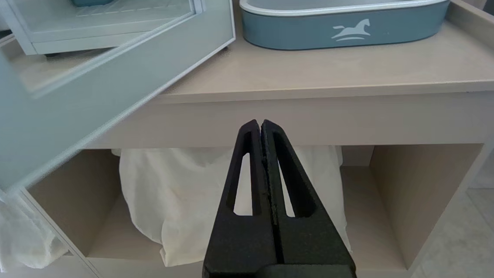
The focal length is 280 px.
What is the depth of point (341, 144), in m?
0.43
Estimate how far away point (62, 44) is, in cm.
50.4
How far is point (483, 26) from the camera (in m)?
0.41
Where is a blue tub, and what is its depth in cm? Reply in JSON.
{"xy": [297, 18], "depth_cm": 42.0}
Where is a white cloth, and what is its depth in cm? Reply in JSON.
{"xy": [172, 177], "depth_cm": 64.6}
